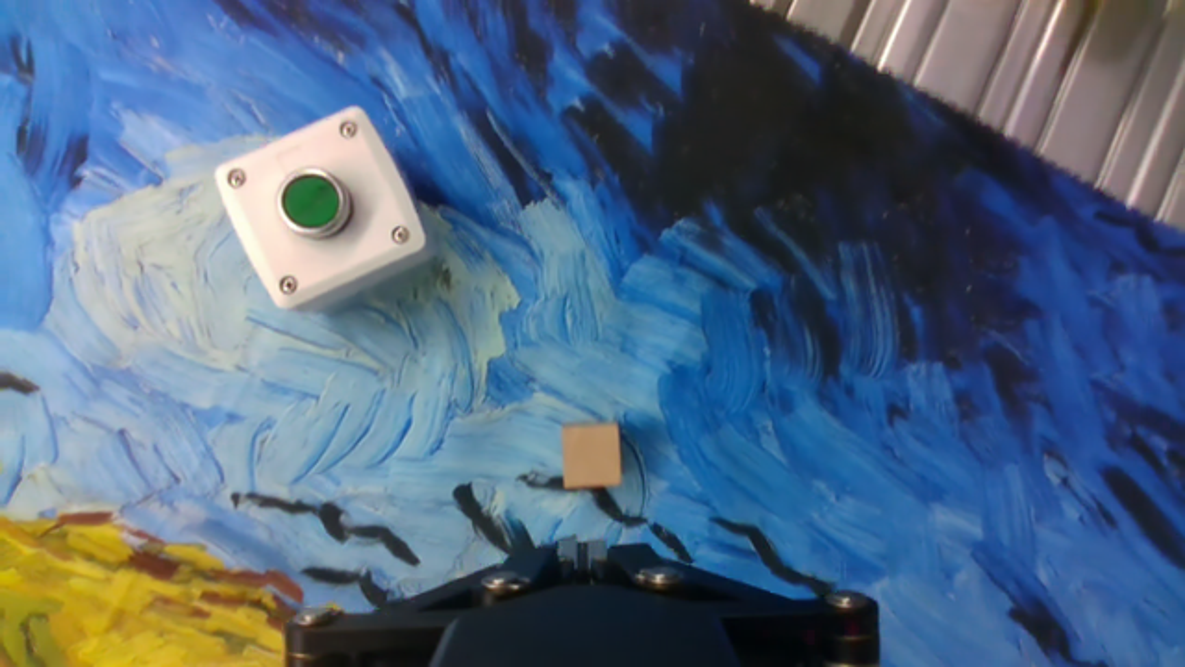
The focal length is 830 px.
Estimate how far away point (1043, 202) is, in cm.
45.9
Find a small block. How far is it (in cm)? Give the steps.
Position in the image: (589, 438)
Edges: (590, 426), (593, 487)
Size in pixels = √((593 − 590)² + (487 − 426)²) = 61 px
Actual size ≈ 3.0 cm
Depth = focal length × actual size ÷ size in pixels = 830 × 3.0 ÷ 61 = 40.8 cm
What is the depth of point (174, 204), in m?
0.429
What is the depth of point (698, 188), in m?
0.447
